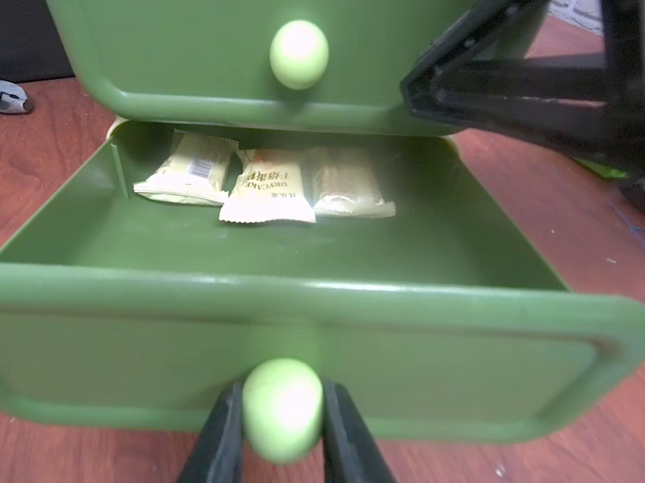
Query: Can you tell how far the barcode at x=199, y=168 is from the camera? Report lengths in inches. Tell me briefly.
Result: Measured from the camera, the barcode at x=199, y=168 is 7.8 in away.
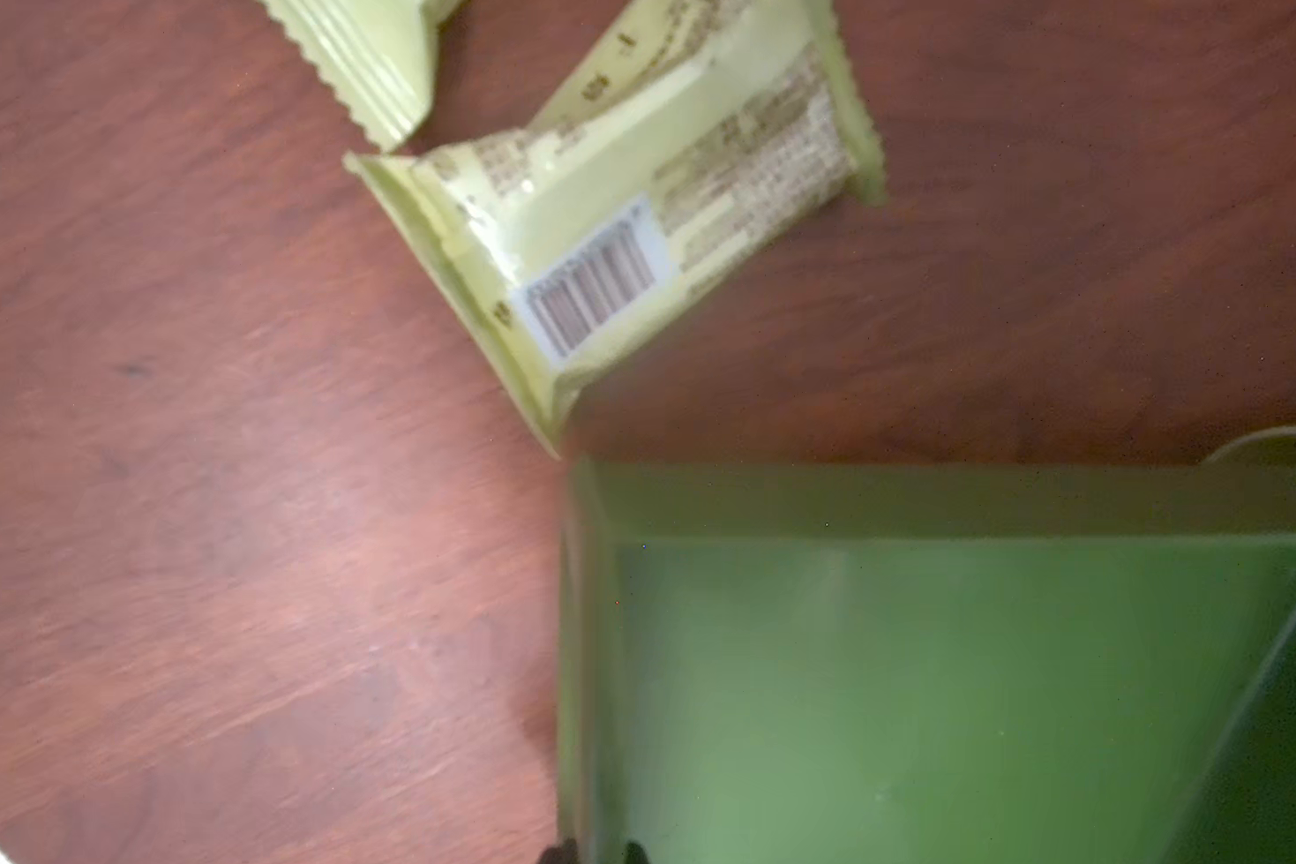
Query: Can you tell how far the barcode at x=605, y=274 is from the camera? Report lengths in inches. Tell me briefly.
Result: Measured from the camera, the barcode at x=605, y=274 is 4.1 in away.
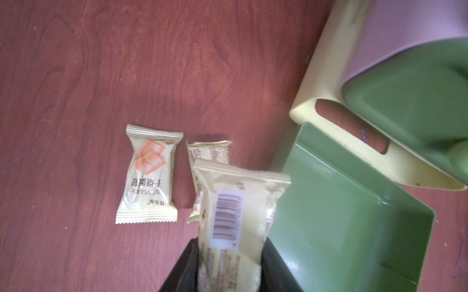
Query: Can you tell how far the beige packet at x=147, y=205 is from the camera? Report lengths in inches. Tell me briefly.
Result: Measured from the camera, the beige packet at x=147, y=205 is 6.3 in away.
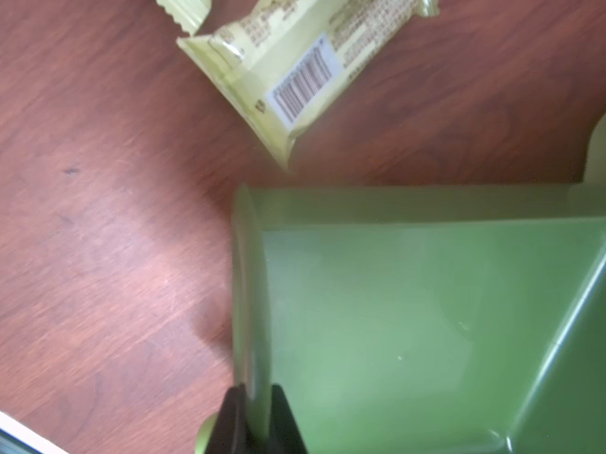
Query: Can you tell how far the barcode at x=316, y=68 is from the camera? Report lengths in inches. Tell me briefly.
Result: Measured from the camera, the barcode at x=316, y=68 is 4.1 in away.
